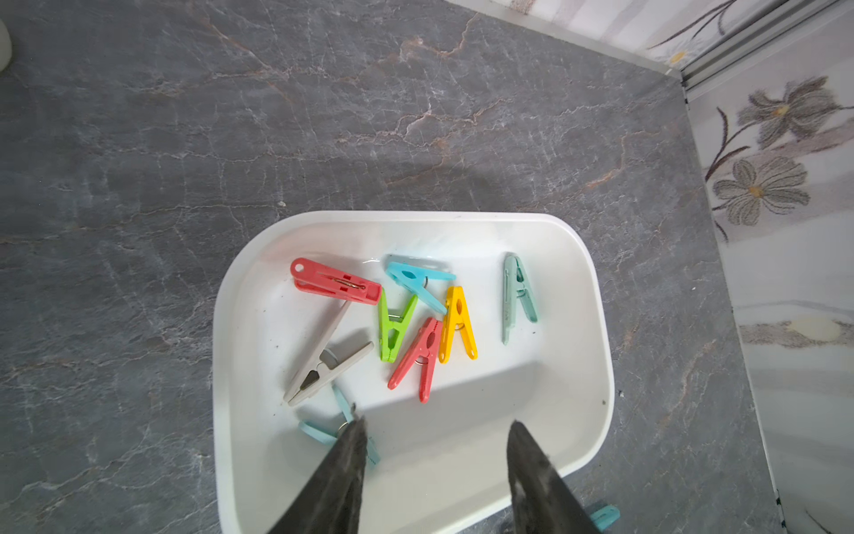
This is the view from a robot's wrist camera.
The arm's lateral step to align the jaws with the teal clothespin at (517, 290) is 7.3 centimeters to the right.
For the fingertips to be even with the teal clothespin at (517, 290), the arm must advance 16.0 centimeters.
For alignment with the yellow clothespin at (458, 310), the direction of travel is right.
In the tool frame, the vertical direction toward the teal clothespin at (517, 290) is down.
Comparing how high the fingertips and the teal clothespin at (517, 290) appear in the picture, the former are lower.
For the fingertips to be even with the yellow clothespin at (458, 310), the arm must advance 13.2 centimeters.
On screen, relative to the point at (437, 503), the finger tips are higher.
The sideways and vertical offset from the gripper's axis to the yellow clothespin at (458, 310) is 2.0 centimeters to the right and 4.9 centimeters down.
